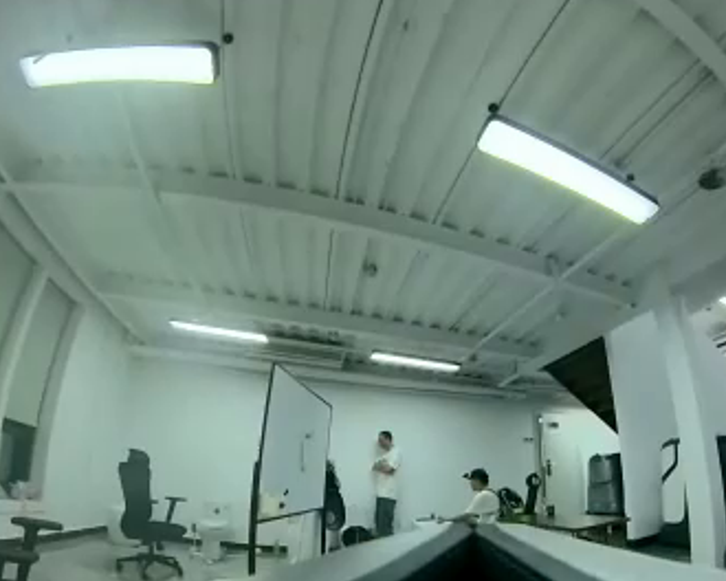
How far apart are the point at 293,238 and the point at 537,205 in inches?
74.68

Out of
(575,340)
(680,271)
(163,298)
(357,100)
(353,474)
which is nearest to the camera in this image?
(357,100)

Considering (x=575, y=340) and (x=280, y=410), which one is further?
(x=575, y=340)

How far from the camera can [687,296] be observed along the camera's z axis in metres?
2.05

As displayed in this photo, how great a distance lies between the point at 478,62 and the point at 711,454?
9.757 ft

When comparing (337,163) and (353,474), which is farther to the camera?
(353,474)

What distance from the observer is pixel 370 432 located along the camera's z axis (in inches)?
174.03

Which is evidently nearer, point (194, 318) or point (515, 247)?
point (515, 247)

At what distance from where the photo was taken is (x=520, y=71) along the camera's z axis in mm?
1411

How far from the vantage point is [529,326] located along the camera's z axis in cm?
355.2

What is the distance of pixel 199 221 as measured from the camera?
2.78m

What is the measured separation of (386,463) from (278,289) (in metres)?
2.62

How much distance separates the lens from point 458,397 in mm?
4775

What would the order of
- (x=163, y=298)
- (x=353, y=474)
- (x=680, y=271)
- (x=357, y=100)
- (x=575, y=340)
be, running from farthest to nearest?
(x=353, y=474), (x=163, y=298), (x=575, y=340), (x=680, y=271), (x=357, y=100)

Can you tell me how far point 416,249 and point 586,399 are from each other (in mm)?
3397

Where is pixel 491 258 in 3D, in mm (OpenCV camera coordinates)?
(933, -261, 2358)

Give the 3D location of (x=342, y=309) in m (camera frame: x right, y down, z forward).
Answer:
(-0.232, 0.201, 3.760)

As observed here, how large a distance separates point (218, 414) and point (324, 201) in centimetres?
327.1

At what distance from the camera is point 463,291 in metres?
3.14

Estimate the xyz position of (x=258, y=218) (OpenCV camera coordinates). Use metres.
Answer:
(-0.810, -0.555, 2.688)

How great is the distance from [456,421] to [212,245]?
387.7 centimetres

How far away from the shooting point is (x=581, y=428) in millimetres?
4250

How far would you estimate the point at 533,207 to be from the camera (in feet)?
6.90
